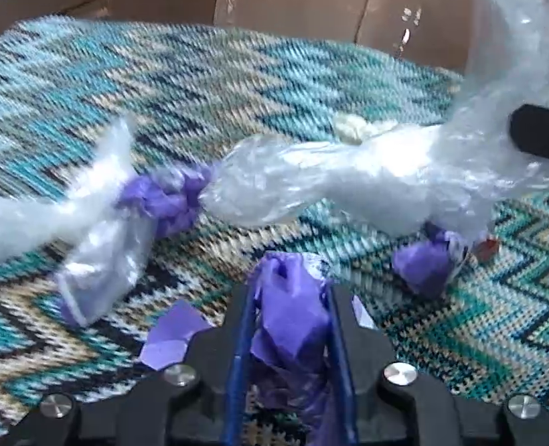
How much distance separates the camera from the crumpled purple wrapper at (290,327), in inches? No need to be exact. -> 4
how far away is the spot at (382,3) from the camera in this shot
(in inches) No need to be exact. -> 41
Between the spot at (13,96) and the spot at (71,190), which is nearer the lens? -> spot at (71,190)
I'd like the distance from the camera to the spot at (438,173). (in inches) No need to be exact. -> 6
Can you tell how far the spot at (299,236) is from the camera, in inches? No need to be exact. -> 9
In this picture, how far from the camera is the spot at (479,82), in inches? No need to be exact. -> 5
